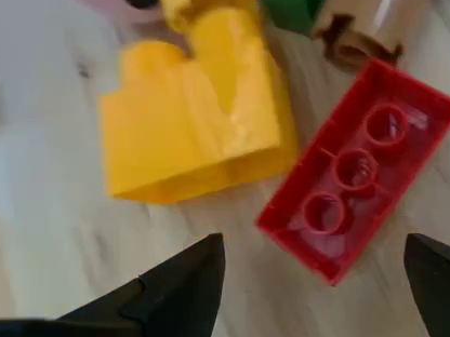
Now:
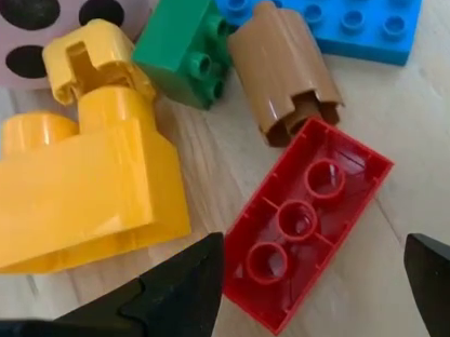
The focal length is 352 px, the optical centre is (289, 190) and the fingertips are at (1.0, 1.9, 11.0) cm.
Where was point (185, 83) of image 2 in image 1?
out of view
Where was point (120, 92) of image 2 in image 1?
[230, 12]
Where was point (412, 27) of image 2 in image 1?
out of view
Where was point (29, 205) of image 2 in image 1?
[151, 131]
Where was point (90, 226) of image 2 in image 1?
[207, 150]
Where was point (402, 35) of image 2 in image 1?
out of view
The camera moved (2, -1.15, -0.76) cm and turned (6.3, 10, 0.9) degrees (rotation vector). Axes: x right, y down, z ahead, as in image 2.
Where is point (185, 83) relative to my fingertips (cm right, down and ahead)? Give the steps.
In image 1: out of view, so can't triangulate
Estimated depth ≈ 12.7 cm
Right of the camera = (x - centre x) · depth / focal length = (185 - 289) · 12.7 / 352 = -3.8 cm
Down from the camera = (y - centre y) · depth / focal length = (83 - 190) · 12.7 / 352 = -3.9 cm
Offset = (right, down, depth) - fingertips = (-3.8, -3.9, 12.7) - (1.0, 1.9, 11.0) = (-4.8, -5.8, 1.7) cm
If I closed now, would that point be between the fingertips? no
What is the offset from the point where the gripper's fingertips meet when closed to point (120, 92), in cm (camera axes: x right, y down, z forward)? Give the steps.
In image 1: (230, 12)
Lens distortion: small
With the camera's turn undone = (230, 12) rotated by (-6.3, -10, -0.9) degrees = (166, 53)
Shift in x = 166 - 120 = 46 px
Pixels from centre = 166 - 289 = -123 px
Depth = (focal length · move right - pixels from centre · move ahead) / shift = (352 · 2 - (-123) · (-0.76)) / 46 = (704 - 93.48) / 46 = 610.52 / 46 = 13.3 cm
Right of the camera = (x - centre x) · depth / focal length = (120 - 289) · 13.3 / 352 = -6.4 cm
Down from the camera = (y - centre y) · depth / focal length = (92 - 190) · 13.3 / 352 = -3.7 cm
Offset = (right, down, depth) - fingertips = (-6.4, -3.7, 13.3) - (1.0, 1.9, 11.0) = (-7.4, -5.6, 2.3) cm
If I closed now, would that point be between the fingertips? no
